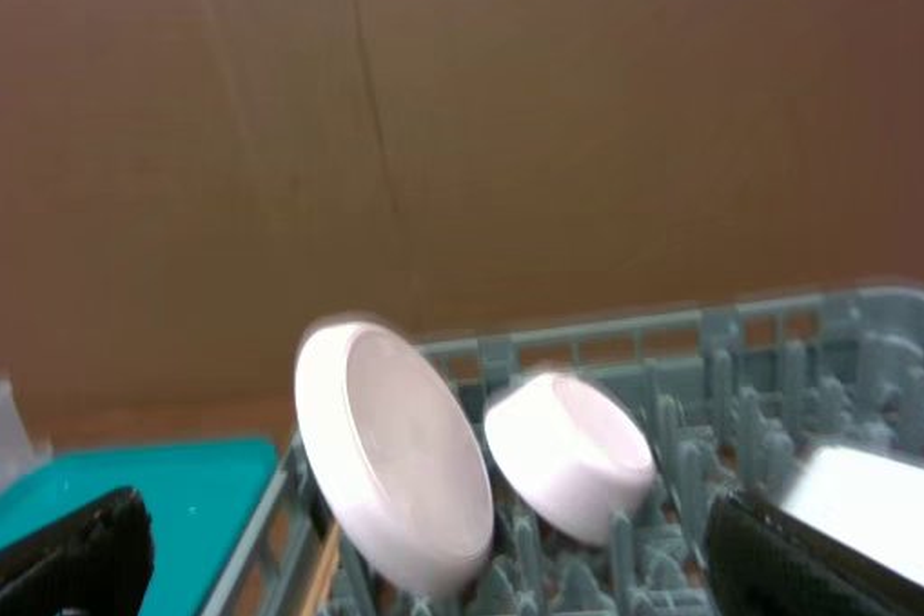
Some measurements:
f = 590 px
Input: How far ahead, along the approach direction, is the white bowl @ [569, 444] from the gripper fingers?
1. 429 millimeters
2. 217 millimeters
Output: 2
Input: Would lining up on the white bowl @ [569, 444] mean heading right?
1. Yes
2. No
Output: 1
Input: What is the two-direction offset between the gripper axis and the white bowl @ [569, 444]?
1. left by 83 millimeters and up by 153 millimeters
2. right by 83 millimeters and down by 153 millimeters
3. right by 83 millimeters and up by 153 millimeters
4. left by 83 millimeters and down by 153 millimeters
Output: 2
